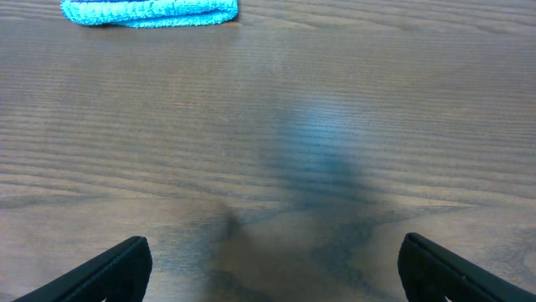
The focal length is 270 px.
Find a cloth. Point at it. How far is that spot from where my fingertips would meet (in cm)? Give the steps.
Where the fingertips would meet: at (267, 248), depth ≈ 9.5 cm
Cloth: at (135, 13), depth ≈ 25.1 cm
Ahead = object depth - fingertip depth = 25.1 - 9.5 = 15.6 cm
Right of the fingertips ≈ -12.5 cm
Down from the fingertips ≈ -16.3 cm
Total distance = √(ahead² + right² + down²) = √(15.6² + (-12.5)² + (-16.3)²) = 25.8 cm
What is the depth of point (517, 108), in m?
0.22
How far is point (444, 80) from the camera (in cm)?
23.7
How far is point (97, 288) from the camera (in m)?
0.07
